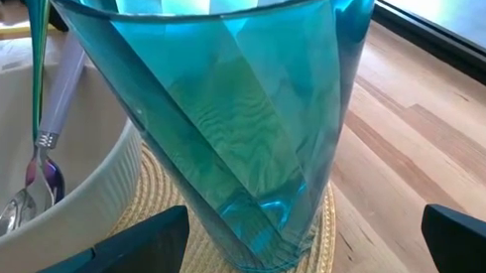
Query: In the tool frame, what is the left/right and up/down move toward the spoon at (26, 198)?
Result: 16.7 centimetres left, 3.2 centimetres down
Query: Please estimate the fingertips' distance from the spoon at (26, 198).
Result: Approximately 18.7 centimetres
